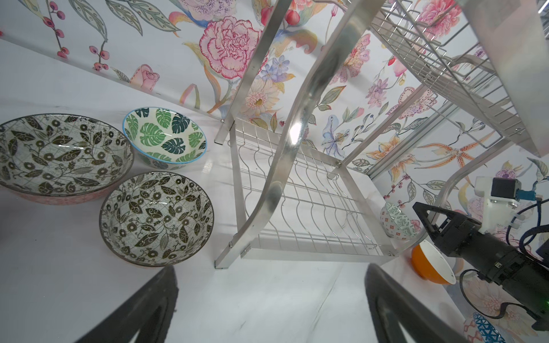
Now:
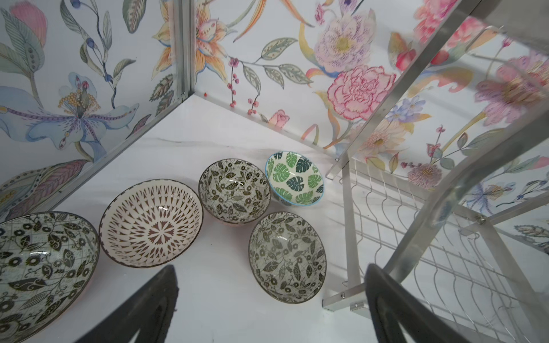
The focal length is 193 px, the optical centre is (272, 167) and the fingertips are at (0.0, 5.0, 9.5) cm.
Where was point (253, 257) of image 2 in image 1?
[115, 235]
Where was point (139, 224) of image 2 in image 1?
out of view
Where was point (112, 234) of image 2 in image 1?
out of view
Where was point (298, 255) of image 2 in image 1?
[184, 217]
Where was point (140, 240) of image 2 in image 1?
out of view
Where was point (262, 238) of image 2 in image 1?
[128, 210]
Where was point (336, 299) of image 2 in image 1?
[226, 252]
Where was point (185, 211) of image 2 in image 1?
out of view
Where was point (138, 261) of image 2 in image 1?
out of view
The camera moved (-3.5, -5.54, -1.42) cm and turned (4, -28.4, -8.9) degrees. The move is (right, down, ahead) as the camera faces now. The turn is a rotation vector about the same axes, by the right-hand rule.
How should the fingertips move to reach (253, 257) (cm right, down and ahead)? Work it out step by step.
In image 1: (115, 235)
Lens distortion: small
Corrected for the turn = (115, 235) rotated by (-4, 28.4, 8.9) degrees = (226, 220)
Shift in y = 220 - 257 = -37 px
Pixels from centre = 220 - 167 = 53 px
Depth = (focal length · move down - pixels from centre · move ahead) / shift = (193 · (-5.54) - 53 · (-1.42)) / (-37) = (-1069.22 - (-75.26)) / (-37) = -993.96 / (-37) = 26.9 cm
Right of the camera ≈ -2.6 cm
Down from the camera ≈ 11.9 cm
From the fingertips = (right, down, depth) - fingertips = (-2.6, 11.9, 26.9) - (0.0, 5.0, 9.5) = (-2.6, 6.9, 17.4) cm
Is that point where the fingertips would close? no
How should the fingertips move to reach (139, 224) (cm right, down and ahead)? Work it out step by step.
In image 1: out of view, so can't triangulate
Depth ≈ 27.2 cm
Right of the camera ≈ -18.7 cm
Down from the camera ≈ 7.6 cm
From the fingertips = (right, down, depth) - fingertips = (-18.7, 7.6, 27.2) - (0.0, 5.0, 9.5) = (-18.7, 2.6, 17.7) cm
Is that point where the fingertips would close? no
